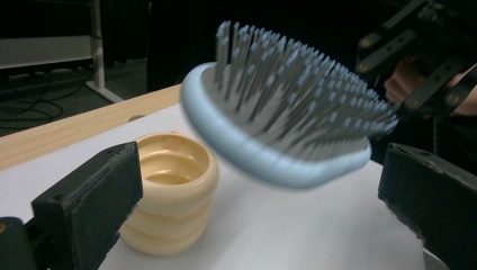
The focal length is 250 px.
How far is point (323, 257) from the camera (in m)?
0.308
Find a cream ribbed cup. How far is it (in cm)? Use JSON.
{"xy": [170, 191], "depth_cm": 21.1}
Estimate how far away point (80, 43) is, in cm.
151.3
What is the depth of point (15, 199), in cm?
27.0
